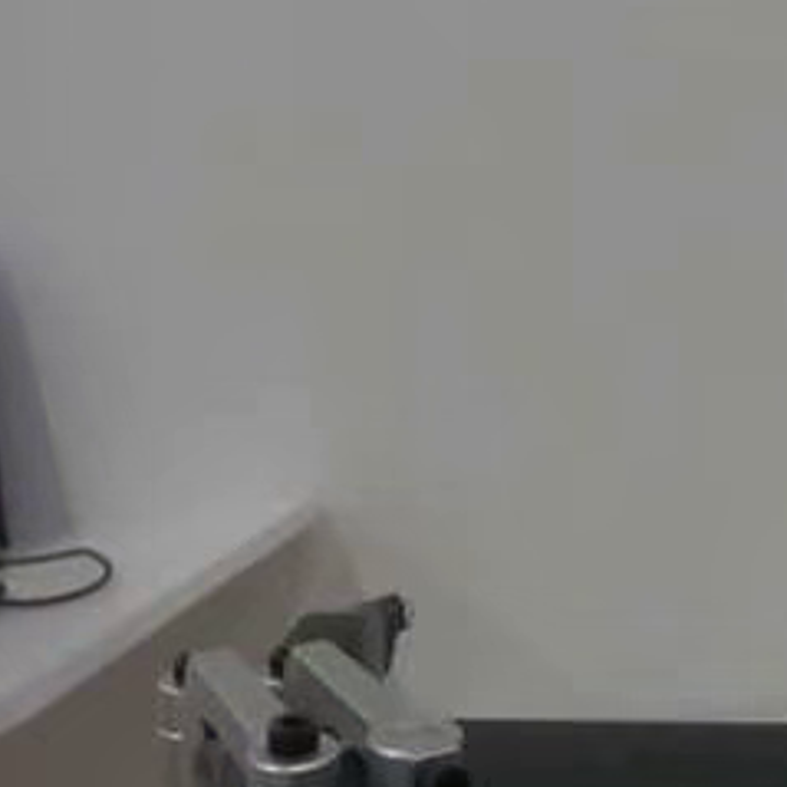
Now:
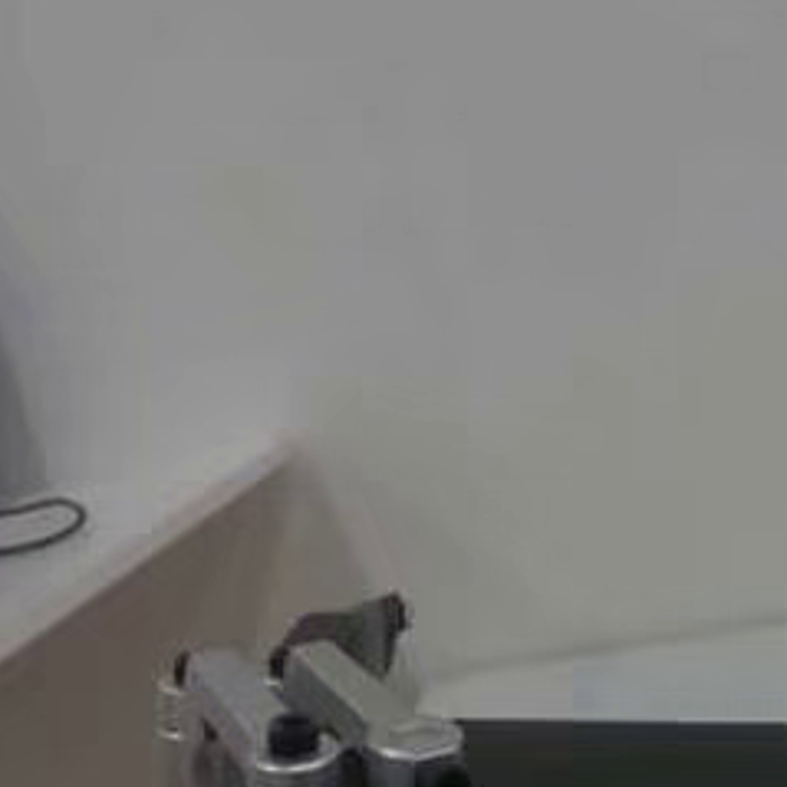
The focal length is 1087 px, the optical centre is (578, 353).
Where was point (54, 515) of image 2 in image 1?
[81, 567]
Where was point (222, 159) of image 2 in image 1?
[265, 222]
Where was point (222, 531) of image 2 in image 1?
[242, 587]
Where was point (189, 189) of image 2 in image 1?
[231, 249]
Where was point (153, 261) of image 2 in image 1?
[191, 318]
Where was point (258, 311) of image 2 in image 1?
[291, 372]
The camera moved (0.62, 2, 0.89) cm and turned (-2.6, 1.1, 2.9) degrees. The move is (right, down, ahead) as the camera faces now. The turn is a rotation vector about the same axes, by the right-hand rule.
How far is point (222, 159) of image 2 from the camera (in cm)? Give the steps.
Match in image 1: (265, 222)
Lens distortion: small
Corrected for the turn = (265, 222) rotated by (2.6, -1.1, -2.9) degrees = (233, 188)
Shift in y = 188 − 159 = 29 px
Pixels from centre = 188 − 353 = -165 px
Depth = (focal length × move down − pixels from centre × move ahead) ÷ shift = (1087 × 2 − (-165) × 0.89) ÷ 29 = (2174 − (-146.85)) ÷ 29 = 2320.85 ÷ 29 = 80.0 cm
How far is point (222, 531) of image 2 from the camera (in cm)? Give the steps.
Match in image 1: (242, 587)
Lens distortion: small
Corrected for the turn = (242, 587) rotated by (2.6, -1.1, -2.9) degrees = (233, 554)
Shift in y = 554 − 531 = 23 px
Pixels from centre = 554 − 353 = 201 px
Depth = (focal length × move down − pixels from centre × move ahead) ÷ shift = (1087 × 2 − 201 × 0.89) ÷ 23 = (2174 − 178.89) ÷ 23 = 1995.11 ÷ 23 = 86.7 cm
